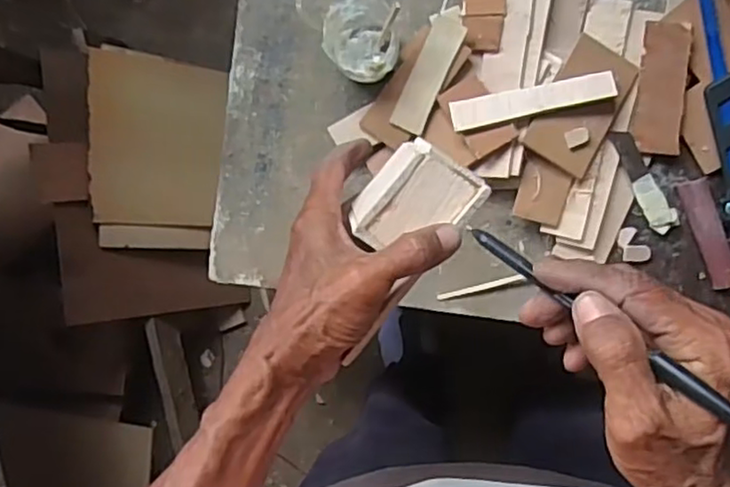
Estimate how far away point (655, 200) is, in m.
0.589
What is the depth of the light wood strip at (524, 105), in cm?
57.7
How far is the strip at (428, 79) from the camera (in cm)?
59.5
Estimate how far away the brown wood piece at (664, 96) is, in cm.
58.1
